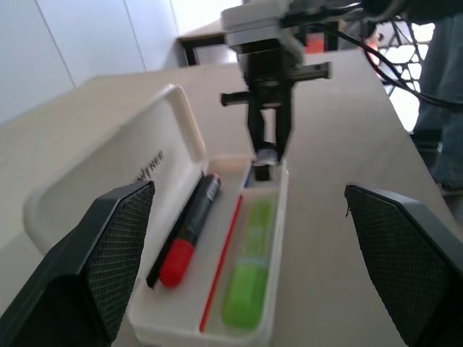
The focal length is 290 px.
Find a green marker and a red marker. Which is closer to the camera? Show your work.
Green marker: at (244, 296), depth ≈ 16.9 cm
Red marker: at (174, 267), depth ≈ 19.4 cm
Depths: 16.9 < 19.4
Closer to the camera: green marker
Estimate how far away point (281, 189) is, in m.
0.25
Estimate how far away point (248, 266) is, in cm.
18.8
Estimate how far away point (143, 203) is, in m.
0.09
